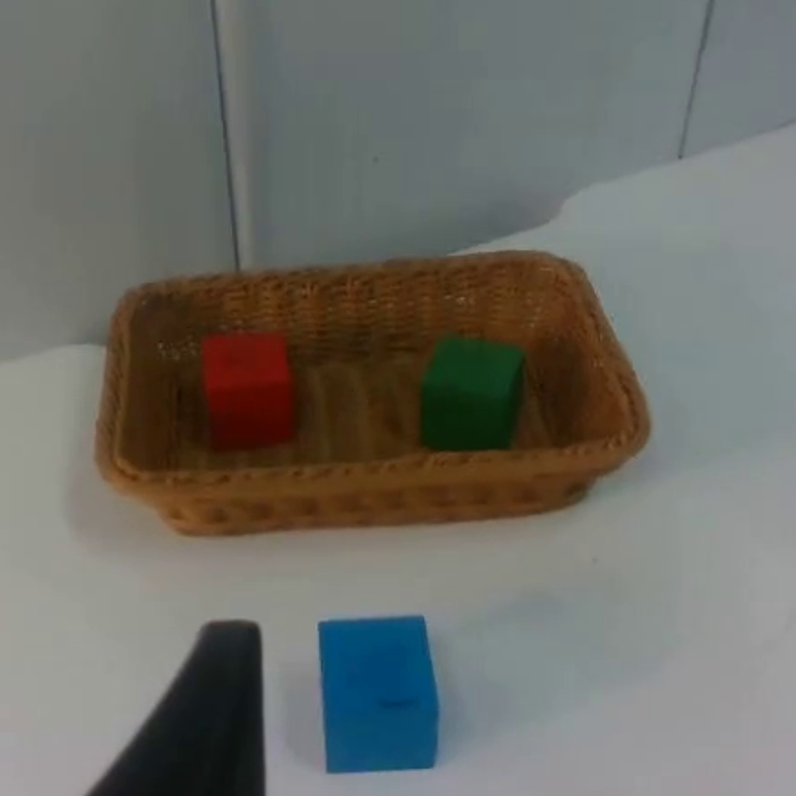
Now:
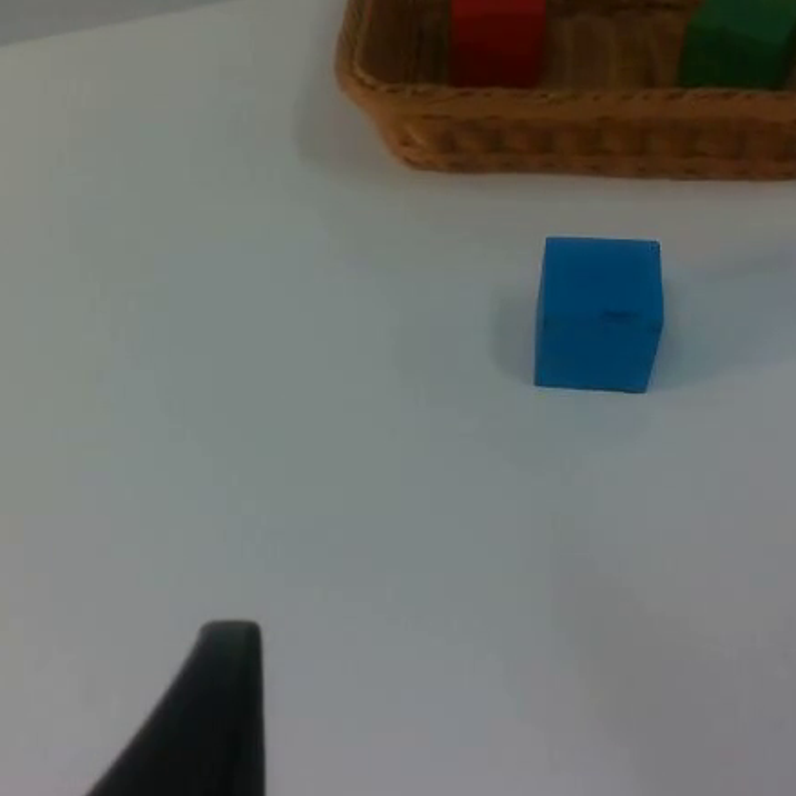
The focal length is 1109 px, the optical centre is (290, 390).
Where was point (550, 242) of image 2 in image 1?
[323, 627]
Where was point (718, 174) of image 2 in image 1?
[471, 517]
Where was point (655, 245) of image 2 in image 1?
[421, 621]
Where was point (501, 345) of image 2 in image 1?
[290, 729]
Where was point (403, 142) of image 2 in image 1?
[173, 515]
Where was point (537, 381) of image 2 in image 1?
[330, 769]
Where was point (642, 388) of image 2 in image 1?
[431, 764]
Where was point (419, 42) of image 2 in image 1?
[180, 400]
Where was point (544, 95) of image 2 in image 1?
[300, 471]
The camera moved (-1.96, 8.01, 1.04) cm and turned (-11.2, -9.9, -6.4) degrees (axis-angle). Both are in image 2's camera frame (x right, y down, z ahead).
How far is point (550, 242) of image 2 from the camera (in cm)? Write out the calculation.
In image 1: (323, 627)
Lens distortion: small
Without the rotation = (323, 627) rotated by (11.2, 9.9, 6.4) degrees = (500, 422)
Shift in y = 422 - 242 = 180 px
Pixels from centre = 422 - 390 = 32 px
Depth = (focal length · move down - pixels from centre · move ahead) / shift = (1109 · 8.01 - 32 · 1.04) / 180 = (8883.09 - 33.28) / 180 = 8849.81 / 180 = 49.2 cm
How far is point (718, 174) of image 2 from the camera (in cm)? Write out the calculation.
In image 1: (471, 517)
Lens distortion: small
Without the rotation = (471, 517) rotated by (11.2, 9.9, 6.4) degrees = (670, 331)
Shift in y = 331 - 174 = 157 px
Pixels from centre = 331 - 390 = -59 px
Depth = (focal length · move down - pixels from centre · move ahead) / shift = (1109 · 8.01 - (-59) · 1.04) / 157 = (8883.09 - (-61.36)) / 157 = 8944.45 / 157 = 57.0 cm
